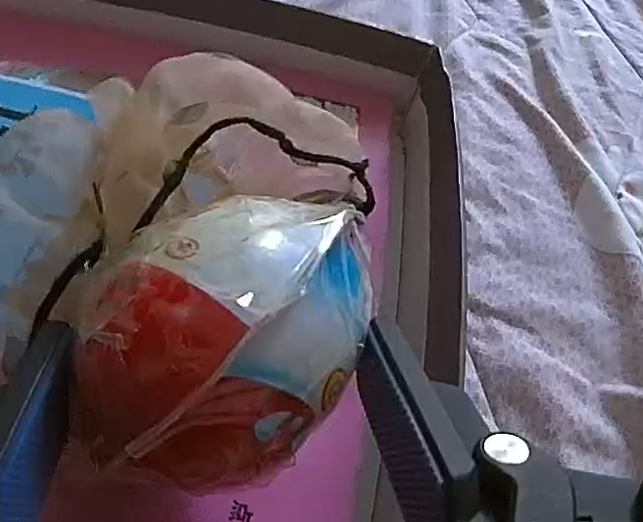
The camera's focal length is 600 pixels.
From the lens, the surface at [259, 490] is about 14cm away.
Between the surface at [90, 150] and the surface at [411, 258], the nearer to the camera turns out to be the surface at [90, 150].
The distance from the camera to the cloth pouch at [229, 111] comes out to 13cm.
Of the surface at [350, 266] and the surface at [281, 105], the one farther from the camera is the surface at [281, 105].
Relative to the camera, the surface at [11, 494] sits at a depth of 7cm.
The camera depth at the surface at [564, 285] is 22cm.
